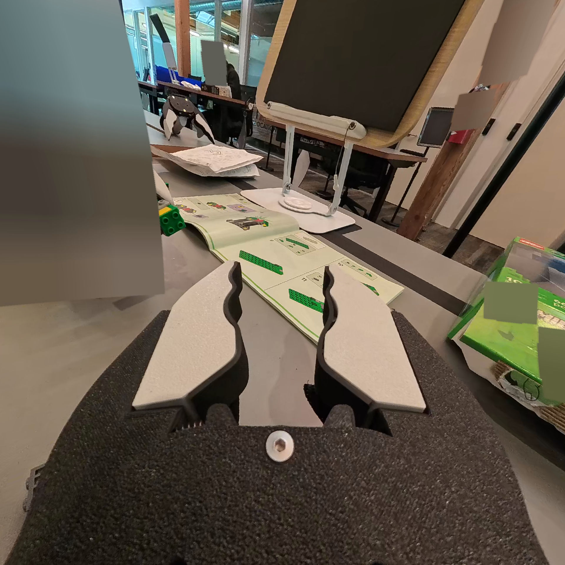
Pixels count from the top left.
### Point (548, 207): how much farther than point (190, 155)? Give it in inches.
78.9

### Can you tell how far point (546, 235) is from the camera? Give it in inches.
102.7

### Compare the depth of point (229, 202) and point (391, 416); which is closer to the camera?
point (391, 416)

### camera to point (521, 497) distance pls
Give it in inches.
1.8

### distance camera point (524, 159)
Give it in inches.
100.7

